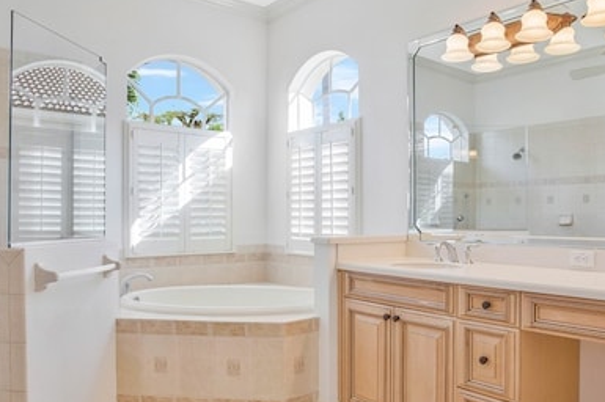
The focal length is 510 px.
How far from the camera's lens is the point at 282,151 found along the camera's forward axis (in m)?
4.48

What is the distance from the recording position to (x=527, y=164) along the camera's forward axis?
8.58 ft

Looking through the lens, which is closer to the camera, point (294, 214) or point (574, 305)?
point (574, 305)

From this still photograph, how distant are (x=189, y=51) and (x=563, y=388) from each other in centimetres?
359

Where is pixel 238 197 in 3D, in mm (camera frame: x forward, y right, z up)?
(4493, -535, 34)

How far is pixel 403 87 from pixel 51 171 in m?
2.08

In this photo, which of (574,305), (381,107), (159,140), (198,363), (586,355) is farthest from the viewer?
(159,140)

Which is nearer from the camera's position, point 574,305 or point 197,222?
point 574,305

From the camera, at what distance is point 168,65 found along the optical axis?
436 centimetres

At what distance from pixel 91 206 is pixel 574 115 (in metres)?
2.62

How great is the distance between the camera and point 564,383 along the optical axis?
7.19 feet

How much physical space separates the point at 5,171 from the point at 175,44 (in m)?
1.56

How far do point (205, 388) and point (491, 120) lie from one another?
2.18 meters

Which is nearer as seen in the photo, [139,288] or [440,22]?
[440,22]

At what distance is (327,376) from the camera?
2855 mm

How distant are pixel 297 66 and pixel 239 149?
87 centimetres

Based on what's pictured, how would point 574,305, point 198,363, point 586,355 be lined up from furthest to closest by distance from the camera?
point 198,363 > point 586,355 > point 574,305

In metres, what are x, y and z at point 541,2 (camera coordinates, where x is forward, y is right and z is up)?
(2.50, 1.22, 1.01)

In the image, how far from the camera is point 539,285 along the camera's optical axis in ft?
6.12

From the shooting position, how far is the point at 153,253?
4108 millimetres

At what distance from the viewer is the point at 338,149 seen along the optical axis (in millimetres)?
3864

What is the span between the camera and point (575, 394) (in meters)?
2.27

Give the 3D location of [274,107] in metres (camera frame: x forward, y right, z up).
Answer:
(4.57, -0.23, 0.82)
